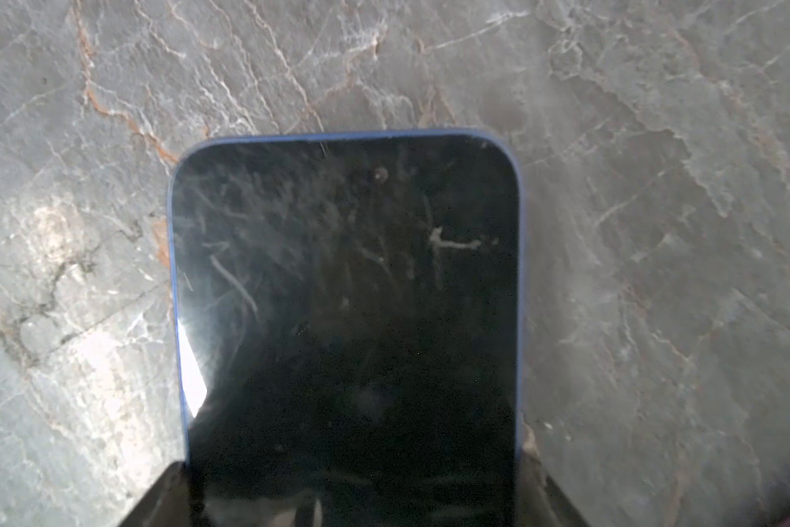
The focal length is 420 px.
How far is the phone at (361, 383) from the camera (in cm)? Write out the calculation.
Real span ≈ 6.7 cm
Edges: (181, 383), (516, 383)
Span in the image = 516 − 181 = 335 px
Depth = focal length × real span / span in the image = 420 × 6.7 / 335 = 8.4 cm
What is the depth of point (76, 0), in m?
0.122
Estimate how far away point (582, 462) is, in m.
0.124
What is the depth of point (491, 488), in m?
0.084
